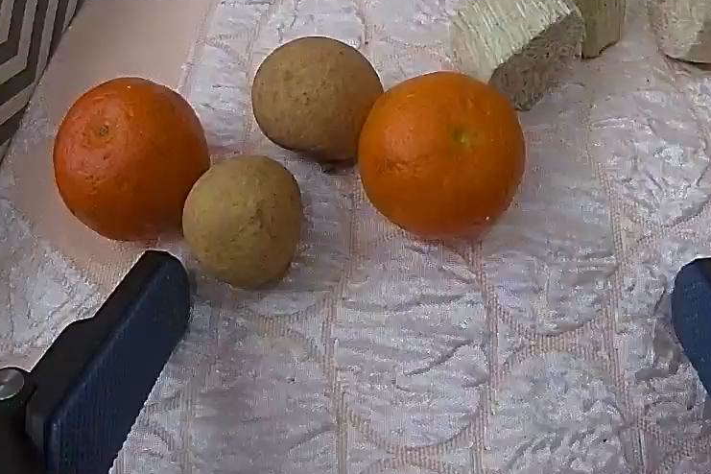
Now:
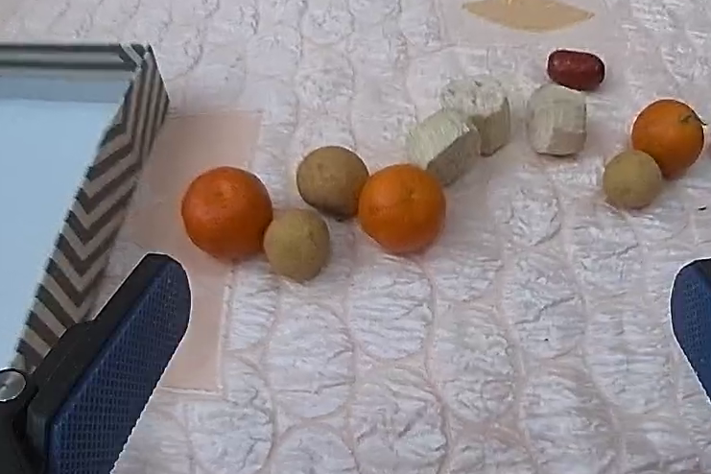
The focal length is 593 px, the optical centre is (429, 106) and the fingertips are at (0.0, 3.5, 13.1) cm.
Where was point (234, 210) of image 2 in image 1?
[123, 161]
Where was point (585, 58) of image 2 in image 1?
out of view
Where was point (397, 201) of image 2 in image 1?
[430, 149]
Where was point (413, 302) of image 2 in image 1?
[454, 338]
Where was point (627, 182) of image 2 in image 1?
out of view
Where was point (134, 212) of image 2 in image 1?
[21, 151]
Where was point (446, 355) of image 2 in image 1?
[512, 444]
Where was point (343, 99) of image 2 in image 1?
out of view
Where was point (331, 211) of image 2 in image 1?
[311, 156]
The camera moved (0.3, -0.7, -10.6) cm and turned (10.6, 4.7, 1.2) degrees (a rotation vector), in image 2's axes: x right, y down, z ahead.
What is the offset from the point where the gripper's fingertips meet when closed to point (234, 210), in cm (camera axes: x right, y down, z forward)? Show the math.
In image 1: (123, 161)
Lens distortion: significant, but it mostly cancels in the depth
Without the rotation = (123, 161) rotated by (-10.6, -4.7, -1.2) degrees = (48, 288)
Parallax in x = 48 − 234 = -186 px
Pixels from centre = 48 − 429 = -381 px
Depth = (focal length × move right − pixels from centre × move ahead) ÷ parallax = (593 × 0.3 − (-381) × (-10.6)) ÷ (-186) = (177.9 − 4038.6) ÷ (-186) = -3860.7 ÷ (-186) = 20.8 cm
Right of the camera ≈ -7.2 cm
Down from the camera ≈ 3.8 cm
Offset = (right, down, depth) − fingertips = (-7.2, 3.8, 20.8) − (0.0, 3.5, 13.1) = (-7.2, 0.3, 7.7) cm
Would closing now pinch that exact spot? no
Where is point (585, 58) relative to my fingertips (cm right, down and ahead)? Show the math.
In image 1: out of view, so can't triangulate
Estimated depth ≈ 28.7 cm
Right of the camera ≈ 7.8 cm
Down from the camera ≈ -2.4 cm
Offset = (right, down, depth) − fingertips = (7.8, -2.4, 28.7) − (0.0, 3.5, 13.1) = (7.8, -5.9, 15.6) cm
Would closing now pinch that exact spot? no
